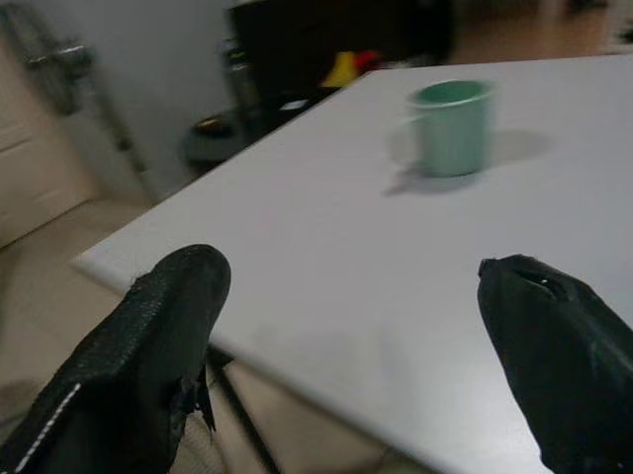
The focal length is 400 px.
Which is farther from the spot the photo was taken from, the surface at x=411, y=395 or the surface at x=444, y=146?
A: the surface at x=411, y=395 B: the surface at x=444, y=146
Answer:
B
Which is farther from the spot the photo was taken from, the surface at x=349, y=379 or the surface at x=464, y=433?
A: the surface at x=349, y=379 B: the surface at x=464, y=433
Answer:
A
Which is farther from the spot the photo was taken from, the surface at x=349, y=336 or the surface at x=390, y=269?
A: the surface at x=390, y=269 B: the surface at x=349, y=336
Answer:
A
